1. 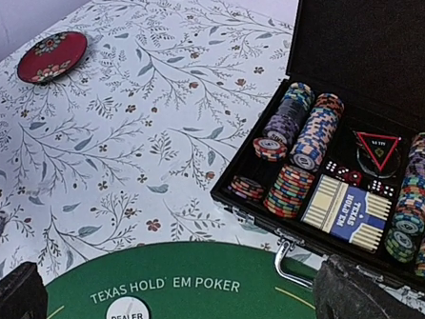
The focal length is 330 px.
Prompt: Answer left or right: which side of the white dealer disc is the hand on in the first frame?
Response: right

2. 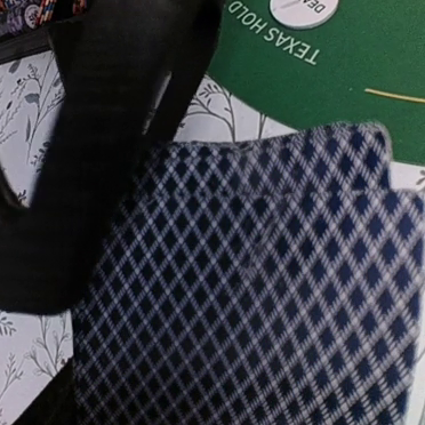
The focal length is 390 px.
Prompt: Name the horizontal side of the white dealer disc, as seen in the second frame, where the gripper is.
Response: left

